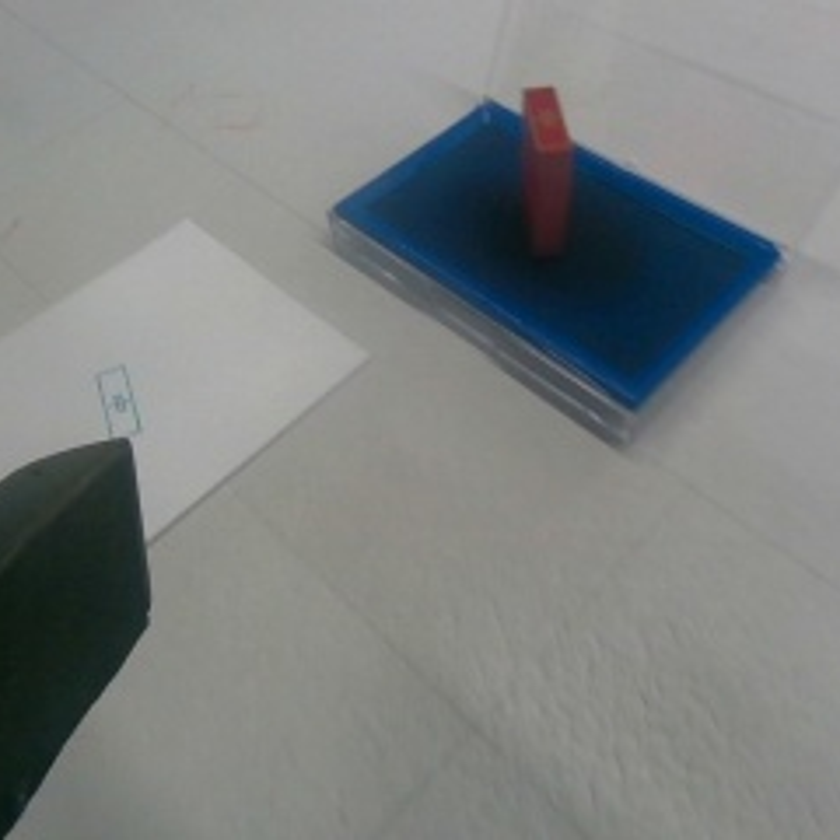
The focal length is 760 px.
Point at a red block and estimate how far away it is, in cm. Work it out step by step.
Pixel: (544, 169)
Edges: (547, 89), (547, 257)
Size in the image = 257 − 89 = 168 px
True size ≈ 5.1 cm
Depth = focal length × true size ÷ size in the image = 760 × 5.1 ÷ 168 = 23.1 cm
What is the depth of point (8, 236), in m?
0.300
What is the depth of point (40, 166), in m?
0.325
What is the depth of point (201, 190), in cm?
30.9
